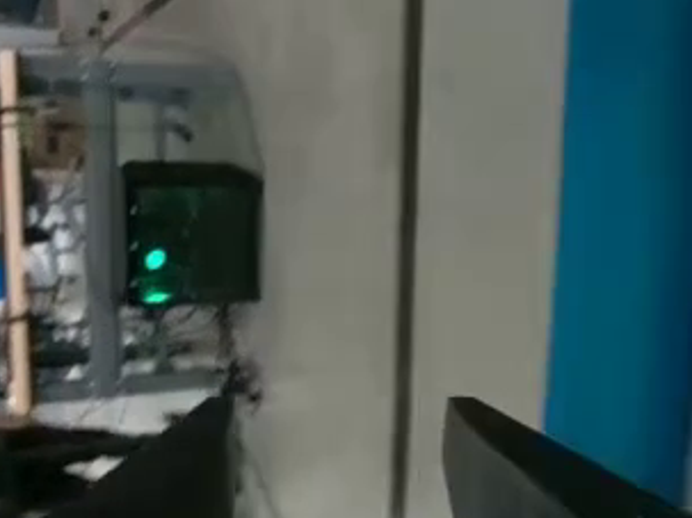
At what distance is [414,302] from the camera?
1888mm

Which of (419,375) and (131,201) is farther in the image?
(131,201)

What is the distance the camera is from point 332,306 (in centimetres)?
227.0

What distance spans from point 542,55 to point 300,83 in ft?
3.40

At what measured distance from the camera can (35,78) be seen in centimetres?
249.4

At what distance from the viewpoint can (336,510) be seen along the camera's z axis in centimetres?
230.2

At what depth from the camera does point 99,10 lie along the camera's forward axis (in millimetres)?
4305

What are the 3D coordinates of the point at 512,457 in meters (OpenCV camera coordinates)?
(0.019, 0.023, 0.085)

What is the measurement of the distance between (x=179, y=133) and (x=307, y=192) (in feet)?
2.33

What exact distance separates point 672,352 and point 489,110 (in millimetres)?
1457

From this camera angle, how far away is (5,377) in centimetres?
249.1

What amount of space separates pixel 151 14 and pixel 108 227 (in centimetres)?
159.7

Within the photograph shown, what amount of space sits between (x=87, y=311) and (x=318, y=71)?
3.854ft

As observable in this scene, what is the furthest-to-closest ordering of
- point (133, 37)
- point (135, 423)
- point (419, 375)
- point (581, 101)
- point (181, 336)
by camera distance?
point (133, 37) > point (135, 423) > point (181, 336) > point (419, 375) > point (581, 101)

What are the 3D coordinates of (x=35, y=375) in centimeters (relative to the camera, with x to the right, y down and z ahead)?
(-112.4, 41.9, 256.0)

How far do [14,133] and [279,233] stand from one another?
0.94 m

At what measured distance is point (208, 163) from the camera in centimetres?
266.8

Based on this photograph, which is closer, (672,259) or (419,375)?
(672,259)

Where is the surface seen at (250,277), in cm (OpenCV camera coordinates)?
(-35.5, 6.8, 268.1)

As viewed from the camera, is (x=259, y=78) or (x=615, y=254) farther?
(x=259, y=78)

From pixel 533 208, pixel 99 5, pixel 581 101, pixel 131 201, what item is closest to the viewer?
pixel 581 101

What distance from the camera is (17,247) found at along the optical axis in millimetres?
2391

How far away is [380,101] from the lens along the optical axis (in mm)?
1972
